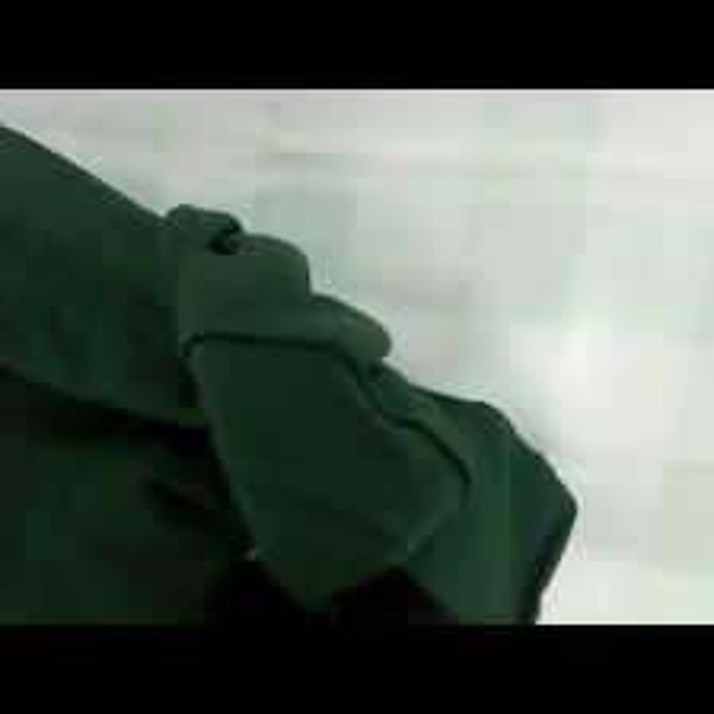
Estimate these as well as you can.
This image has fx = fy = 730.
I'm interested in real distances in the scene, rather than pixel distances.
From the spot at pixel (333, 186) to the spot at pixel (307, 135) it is 0.02 m.
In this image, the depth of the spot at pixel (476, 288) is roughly 0.26 m.
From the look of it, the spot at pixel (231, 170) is 0.27 m from the camera.
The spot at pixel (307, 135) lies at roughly 0.26 m from the camera.
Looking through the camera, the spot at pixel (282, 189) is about 0.27 m away.
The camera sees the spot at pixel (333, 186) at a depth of 0.26 m.
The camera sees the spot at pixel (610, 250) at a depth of 0.24 m.
